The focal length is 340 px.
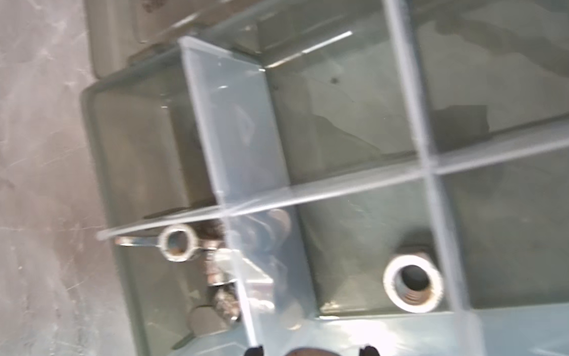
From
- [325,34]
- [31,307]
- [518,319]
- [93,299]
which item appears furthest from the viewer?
[31,307]

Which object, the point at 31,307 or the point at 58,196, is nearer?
the point at 58,196

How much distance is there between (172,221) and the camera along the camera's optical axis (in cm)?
14.4

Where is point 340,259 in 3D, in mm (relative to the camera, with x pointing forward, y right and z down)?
(170, 29, 38)

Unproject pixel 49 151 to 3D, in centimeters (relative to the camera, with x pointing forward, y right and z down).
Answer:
(27.0, -17.3, -1.9)

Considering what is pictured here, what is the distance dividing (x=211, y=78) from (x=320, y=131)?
0.189 ft

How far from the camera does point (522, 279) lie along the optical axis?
0.133 metres

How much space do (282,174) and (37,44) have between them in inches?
8.57

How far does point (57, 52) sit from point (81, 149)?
6.6 centimetres

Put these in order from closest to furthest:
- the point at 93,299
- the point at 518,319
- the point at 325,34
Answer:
the point at 518,319, the point at 325,34, the point at 93,299

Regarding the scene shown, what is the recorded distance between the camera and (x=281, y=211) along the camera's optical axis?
16.4cm

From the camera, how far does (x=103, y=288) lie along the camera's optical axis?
0.848 feet

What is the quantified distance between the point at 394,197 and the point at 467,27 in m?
0.073

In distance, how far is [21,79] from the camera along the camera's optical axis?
0.275 metres

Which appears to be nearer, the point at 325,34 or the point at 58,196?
the point at 325,34

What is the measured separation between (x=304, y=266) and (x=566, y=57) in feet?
0.451

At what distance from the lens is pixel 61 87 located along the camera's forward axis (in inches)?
10.04

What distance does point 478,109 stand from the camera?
13.3 cm

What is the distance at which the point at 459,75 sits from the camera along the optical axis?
135mm

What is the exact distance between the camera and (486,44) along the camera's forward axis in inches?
5.08

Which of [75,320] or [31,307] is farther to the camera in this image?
[31,307]

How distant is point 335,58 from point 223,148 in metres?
0.068

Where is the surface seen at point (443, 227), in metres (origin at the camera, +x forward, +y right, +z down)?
(0.094, 0.045, 0.013)
